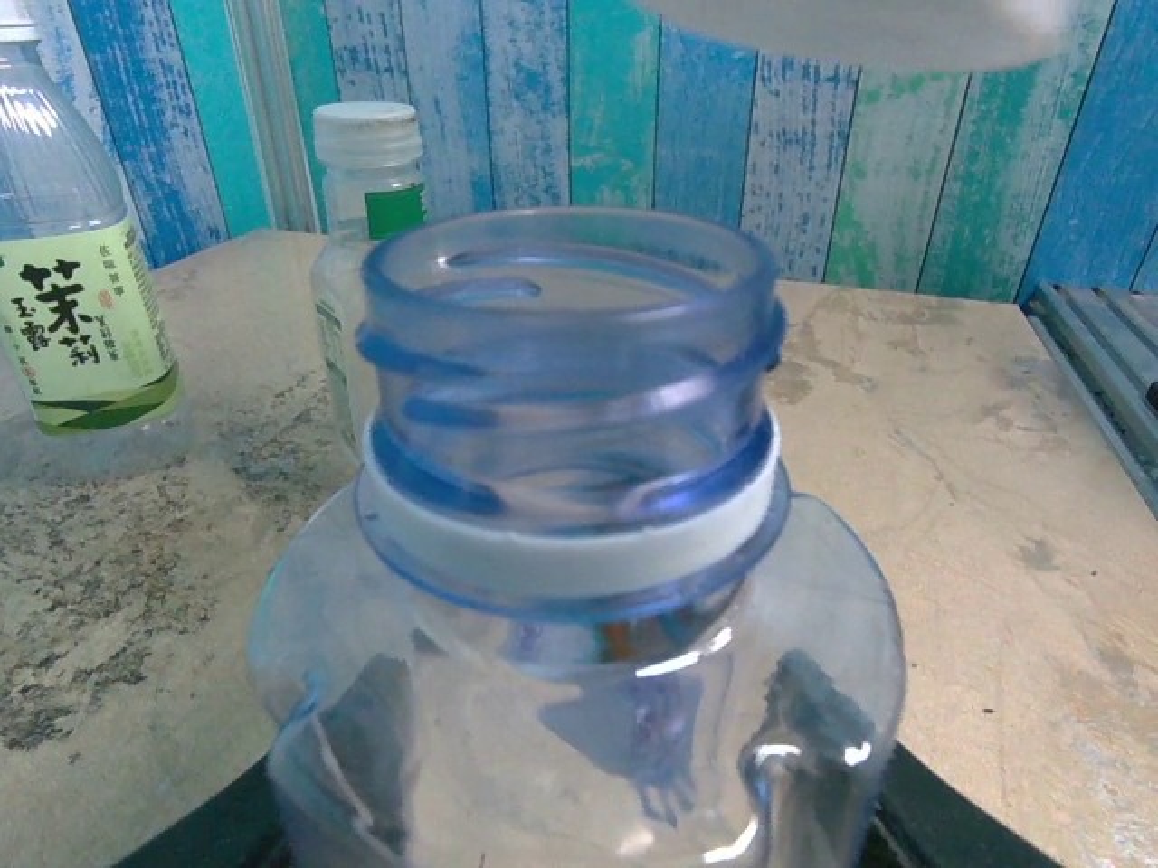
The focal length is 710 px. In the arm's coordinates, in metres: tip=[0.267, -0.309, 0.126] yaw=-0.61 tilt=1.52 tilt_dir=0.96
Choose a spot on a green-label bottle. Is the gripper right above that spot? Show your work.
Green-label bottle: at (73, 308)
Spot straight below the gripper: below the image
Gap right in the image ≈ -0.215 m
Gap up in the image ≈ 0.213 m
Image right, in the arm's axes = (cos(yaw), sin(yaw)) = (cos(-0.61), sin(-0.61)) = (0.820, -0.573)
Image up, in the arm's axes = (-sin(yaw), cos(yaw)) = (0.573, 0.820)
Move = gap right × image right + gap up × image up = -0.215 × (0.820, -0.573) + 0.213 × (0.573, 0.820) = (-0.054, 0.298) m
New position = tip + move = (0.267, -0.309) + (-0.054, 0.298) = (0.213, -0.011) m
Length of the move = √((-0.054)² + 0.298²) = 0.303 m
Lined up (within 0.02 m)? 0.303 ≥ 0.02, so no
